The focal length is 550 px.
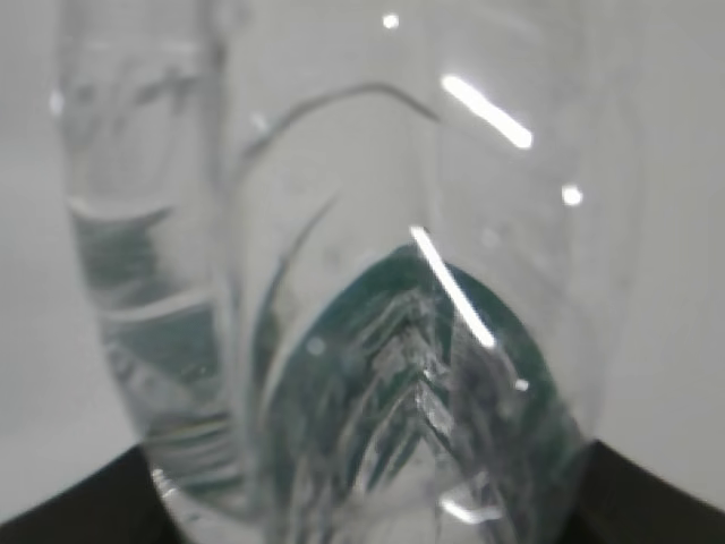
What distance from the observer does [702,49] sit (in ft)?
1.194

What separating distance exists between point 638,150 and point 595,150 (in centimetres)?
2.9

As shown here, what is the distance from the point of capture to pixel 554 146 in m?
0.364

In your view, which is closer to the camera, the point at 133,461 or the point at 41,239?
the point at 133,461

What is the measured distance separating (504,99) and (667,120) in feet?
0.358

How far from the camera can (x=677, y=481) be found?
0.383 metres

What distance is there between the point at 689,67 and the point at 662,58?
0.065 feet

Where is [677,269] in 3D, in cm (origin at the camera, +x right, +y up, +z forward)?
(21.1, -1.2, 37.7)

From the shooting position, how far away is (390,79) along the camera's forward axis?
35.5cm

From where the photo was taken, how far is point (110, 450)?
14.43 inches

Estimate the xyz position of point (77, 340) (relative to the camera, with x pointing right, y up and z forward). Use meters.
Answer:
(-0.171, -0.053, 0.334)

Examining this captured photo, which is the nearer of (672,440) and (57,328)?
(57,328)

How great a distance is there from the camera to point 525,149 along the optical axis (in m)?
0.362

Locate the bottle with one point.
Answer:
(374,341)

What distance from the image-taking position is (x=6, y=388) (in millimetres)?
291

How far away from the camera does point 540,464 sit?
79 millimetres

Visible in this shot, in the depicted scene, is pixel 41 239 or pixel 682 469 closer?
pixel 41 239

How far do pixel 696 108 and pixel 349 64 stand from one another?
0.749 feet
